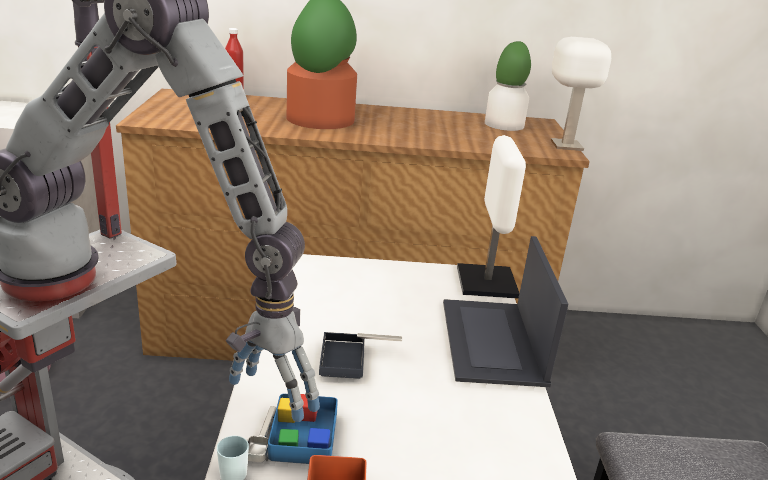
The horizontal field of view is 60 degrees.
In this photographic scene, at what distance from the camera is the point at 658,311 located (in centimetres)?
331.5

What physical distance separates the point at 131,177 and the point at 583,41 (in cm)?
165.8

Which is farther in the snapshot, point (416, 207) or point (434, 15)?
point (434, 15)

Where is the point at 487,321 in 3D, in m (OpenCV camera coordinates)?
(0.268, 0.211, 1.715)

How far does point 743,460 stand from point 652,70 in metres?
1.67

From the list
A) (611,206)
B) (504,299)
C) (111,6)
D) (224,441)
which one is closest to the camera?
(111,6)

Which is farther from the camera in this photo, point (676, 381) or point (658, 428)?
point (676, 381)

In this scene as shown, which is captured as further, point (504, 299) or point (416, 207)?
point (416, 207)

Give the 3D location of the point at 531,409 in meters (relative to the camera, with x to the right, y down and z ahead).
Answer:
(0.321, 0.369, 1.444)

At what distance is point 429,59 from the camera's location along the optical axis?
2.76 m

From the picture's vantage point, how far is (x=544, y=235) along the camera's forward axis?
2474 millimetres

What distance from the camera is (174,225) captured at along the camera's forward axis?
8.063ft

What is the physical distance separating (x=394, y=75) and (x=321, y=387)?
168.9 centimetres

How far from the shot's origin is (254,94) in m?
2.83

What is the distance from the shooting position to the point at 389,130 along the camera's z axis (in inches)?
97.38

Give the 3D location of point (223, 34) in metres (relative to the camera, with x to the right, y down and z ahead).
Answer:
(-0.657, -0.842, 2.714)

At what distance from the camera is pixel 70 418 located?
236.2cm

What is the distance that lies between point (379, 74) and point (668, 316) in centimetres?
188.6

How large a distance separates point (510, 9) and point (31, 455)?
2.27 meters

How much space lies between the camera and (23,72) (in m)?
2.78

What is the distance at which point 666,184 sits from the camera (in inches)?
118.60

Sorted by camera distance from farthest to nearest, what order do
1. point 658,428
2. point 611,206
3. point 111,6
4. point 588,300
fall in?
point 588,300, point 611,206, point 658,428, point 111,6

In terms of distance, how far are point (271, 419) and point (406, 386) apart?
31.3cm
